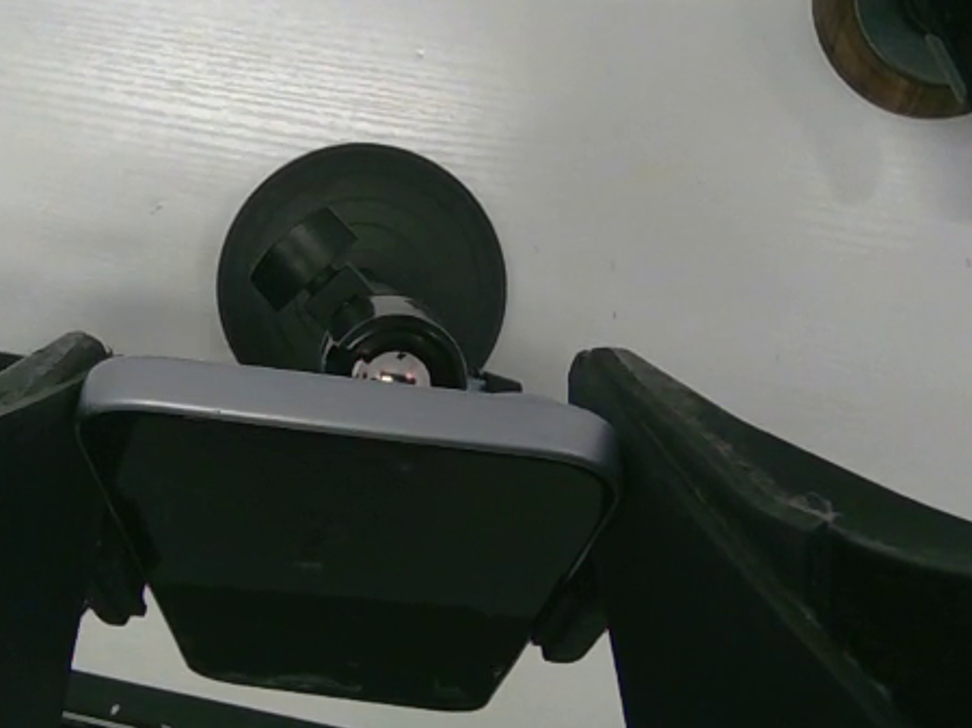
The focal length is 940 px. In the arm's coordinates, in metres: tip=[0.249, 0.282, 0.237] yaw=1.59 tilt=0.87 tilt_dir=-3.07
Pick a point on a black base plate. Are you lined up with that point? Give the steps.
Black base plate: at (428, 249)
Where the gripper would land if it went straight down: (346, 360)
Offset right in the picture ≈ 0.016 m
Offset up in the picture ≈ 0.016 m
Picture right, in the arm's axes = (cos(yaw), sin(yaw)) = (cos(1.59), sin(1.59)) = (-0.019, 1.000)
Picture up, in the arm's axes = (-sin(yaw), cos(yaw)) = (-1.000, -0.019)
Move = offset right · picture right + offset up · picture up = 0.016 · (-0.019, 1.000) + 0.016 · (-1.000, -0.019) = (-0.016, 0.016) m
Goal = tip + move = (0.249, 0.282) + (-0.016, 0.016) = (0.233, 0.298) m
Length of the move = √((-0.016)² + 0.016²) = 0.023 m
Lined up (within 0.02 m)? 0.023 ≥ 0.02, so no
